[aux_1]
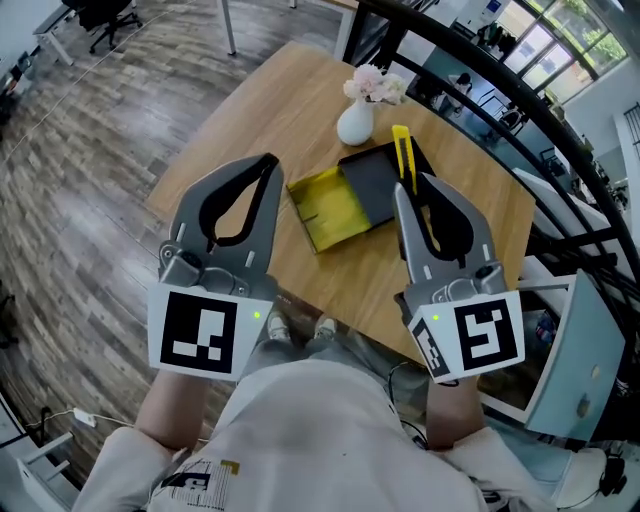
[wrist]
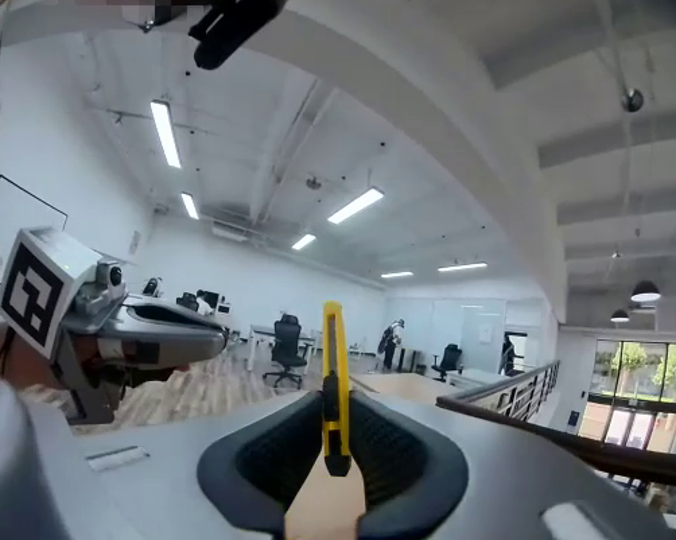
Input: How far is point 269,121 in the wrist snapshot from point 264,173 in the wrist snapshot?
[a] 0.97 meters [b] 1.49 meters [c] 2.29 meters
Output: a
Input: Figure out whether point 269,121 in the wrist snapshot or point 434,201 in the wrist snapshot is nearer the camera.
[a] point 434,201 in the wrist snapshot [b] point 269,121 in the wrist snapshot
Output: b
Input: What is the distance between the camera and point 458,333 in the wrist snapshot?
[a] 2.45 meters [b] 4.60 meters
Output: b
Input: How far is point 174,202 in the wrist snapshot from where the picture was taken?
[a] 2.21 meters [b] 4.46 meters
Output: b
